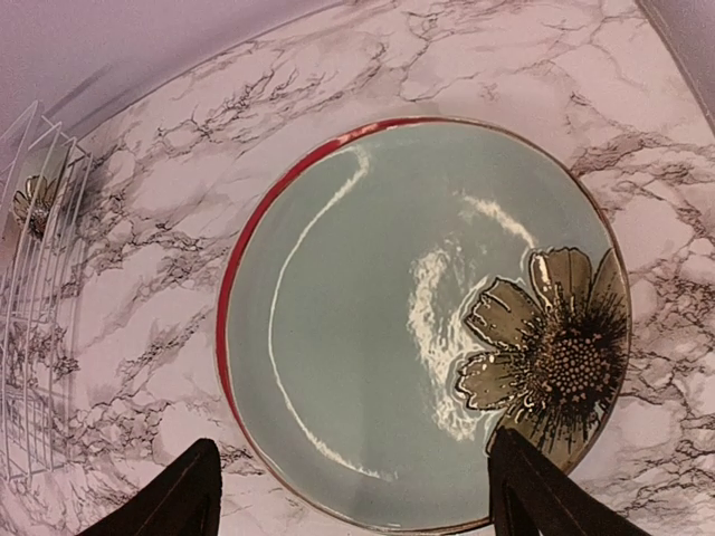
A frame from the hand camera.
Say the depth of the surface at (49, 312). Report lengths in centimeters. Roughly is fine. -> ~37 cm
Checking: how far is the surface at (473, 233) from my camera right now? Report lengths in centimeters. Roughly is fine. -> ~18 cm
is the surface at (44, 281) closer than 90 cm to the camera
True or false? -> True
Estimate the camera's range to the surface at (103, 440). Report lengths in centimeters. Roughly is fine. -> ~28 cm
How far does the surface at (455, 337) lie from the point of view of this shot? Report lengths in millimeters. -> ~171 mm
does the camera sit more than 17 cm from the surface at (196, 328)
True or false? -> True
